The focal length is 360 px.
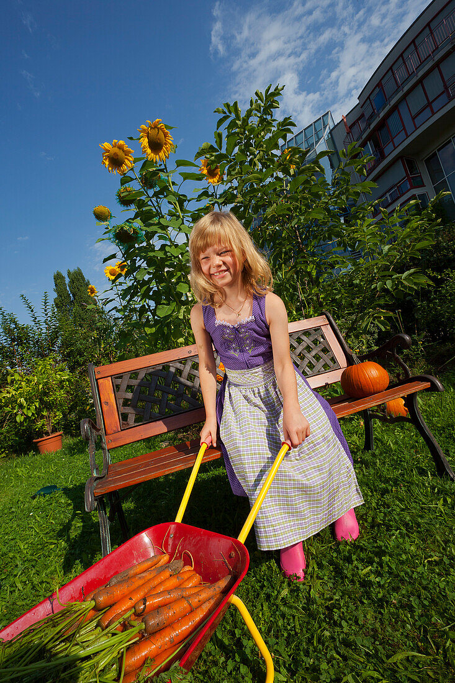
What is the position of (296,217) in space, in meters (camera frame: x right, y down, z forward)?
(0.65, -1.17, 3.42)

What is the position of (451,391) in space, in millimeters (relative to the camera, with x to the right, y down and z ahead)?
(2388, 532, 3848)

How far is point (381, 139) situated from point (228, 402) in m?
23.4

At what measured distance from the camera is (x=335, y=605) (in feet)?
5.40

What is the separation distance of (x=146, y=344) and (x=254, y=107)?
98.1 inches

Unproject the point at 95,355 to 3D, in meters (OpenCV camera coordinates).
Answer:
(-3.19, 0.34, 8.77)

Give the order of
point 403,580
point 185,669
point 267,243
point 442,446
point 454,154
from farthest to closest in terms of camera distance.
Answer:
point 454,154
point 267,243
point 442,446
point 403,580
point 185,669

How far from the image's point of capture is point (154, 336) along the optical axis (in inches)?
136

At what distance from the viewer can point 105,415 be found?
9.03 ft

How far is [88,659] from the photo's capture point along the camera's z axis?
1.06 meters

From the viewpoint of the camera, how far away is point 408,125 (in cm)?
1825

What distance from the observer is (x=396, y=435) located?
3.20m

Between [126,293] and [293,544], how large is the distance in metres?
2.48

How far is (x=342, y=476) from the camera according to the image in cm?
198

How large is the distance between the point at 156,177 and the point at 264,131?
3.66 feet

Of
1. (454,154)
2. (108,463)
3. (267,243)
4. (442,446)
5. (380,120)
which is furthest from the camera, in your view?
(380,120)

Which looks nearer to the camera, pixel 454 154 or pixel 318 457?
pixel 318 457

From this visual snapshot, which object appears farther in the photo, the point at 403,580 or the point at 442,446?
the point at 442,446

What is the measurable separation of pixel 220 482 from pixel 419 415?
1740 millimetres

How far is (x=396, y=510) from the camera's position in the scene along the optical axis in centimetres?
216

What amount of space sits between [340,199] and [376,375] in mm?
1859

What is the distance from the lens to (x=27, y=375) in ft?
24.9

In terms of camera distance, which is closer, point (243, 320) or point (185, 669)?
point (185, 669)
